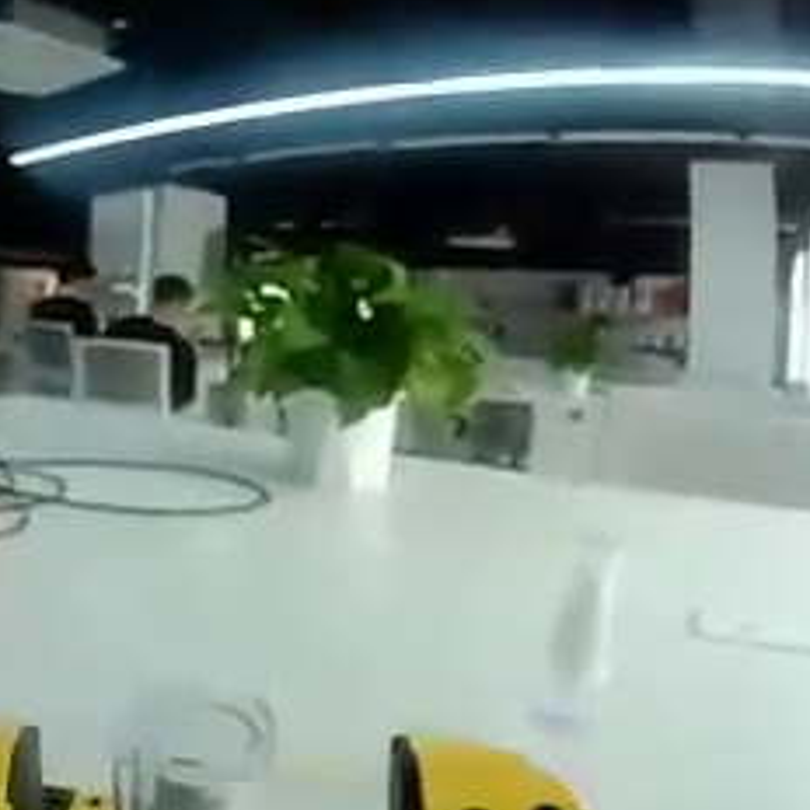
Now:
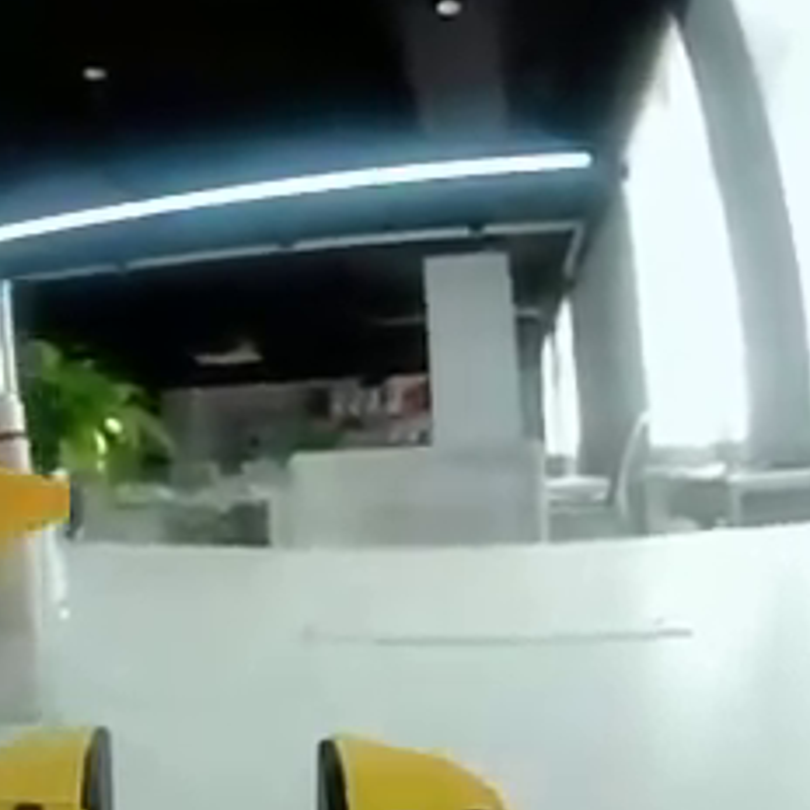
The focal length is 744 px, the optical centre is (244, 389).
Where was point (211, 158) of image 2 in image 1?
[484, 44]
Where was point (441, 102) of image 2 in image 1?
[716, 3]
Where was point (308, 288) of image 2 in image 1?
[573, 180]
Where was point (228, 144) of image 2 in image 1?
[502, 31]
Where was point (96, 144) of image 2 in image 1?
[365, 24]
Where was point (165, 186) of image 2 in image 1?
[432, 70]
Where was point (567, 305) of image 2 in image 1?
out of view
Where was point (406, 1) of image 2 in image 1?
out of view
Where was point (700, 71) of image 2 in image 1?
out of view
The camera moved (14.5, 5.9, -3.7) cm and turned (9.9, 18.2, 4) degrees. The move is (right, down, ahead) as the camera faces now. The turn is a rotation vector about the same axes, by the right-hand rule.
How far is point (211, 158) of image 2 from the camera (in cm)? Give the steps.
Same point in image 1: (484, 44)
Lens distortion: too large to triangulate
Depth by eye ≈ 386.9 cm
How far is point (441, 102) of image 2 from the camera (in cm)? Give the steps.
Same point in image 1: (716, 3)
Lens distortion: too large to triangulate
Depth by eye ≈ 338.6 cm
